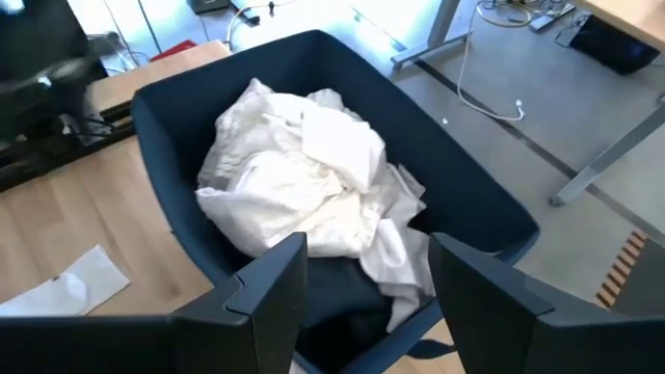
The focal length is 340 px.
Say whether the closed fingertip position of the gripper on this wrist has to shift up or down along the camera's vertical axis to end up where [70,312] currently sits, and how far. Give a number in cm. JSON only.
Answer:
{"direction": "down", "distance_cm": 15.9}

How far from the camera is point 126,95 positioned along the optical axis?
71.3 centimetres

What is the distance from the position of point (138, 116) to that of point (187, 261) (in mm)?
264

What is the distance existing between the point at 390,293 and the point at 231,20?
2.39m

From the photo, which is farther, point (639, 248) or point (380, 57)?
point (380, 57)

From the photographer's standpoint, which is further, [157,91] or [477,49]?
[477,49]

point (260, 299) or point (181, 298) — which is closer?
point (260, 299)

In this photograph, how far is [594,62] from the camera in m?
2.44

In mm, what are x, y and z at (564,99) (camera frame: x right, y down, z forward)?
(1472, -580, 2169)

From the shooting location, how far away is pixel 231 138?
40.7cm

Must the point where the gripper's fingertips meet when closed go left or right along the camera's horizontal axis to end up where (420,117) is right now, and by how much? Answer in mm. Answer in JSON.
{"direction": "right", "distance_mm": 88}

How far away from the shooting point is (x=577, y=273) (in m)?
1.48

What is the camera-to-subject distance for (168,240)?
21.83 inches

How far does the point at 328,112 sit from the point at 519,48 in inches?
102.51

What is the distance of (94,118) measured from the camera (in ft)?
2.10

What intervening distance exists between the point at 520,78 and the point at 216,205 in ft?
8.04

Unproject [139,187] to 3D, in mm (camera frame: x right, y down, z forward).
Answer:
(-357, -2, 603)

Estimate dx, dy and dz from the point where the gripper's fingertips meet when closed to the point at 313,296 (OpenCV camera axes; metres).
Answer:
(-0.035, 0.087, 0.220)

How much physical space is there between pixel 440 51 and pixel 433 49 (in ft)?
0.30

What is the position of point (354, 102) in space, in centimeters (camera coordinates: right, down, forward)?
(2.4, -12.1, 47.5)

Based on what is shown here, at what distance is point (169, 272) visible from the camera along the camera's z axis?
52.5 centimetres

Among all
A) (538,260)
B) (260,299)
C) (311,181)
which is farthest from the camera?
(538,260)

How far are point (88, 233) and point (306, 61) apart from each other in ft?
1.47

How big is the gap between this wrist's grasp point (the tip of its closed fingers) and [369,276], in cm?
26.9

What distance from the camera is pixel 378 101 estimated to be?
44.5cm

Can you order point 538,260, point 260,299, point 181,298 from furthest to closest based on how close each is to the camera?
1. point 538,260
2. point 181,298
3. point 260,299

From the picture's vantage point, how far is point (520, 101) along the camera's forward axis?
2108mm
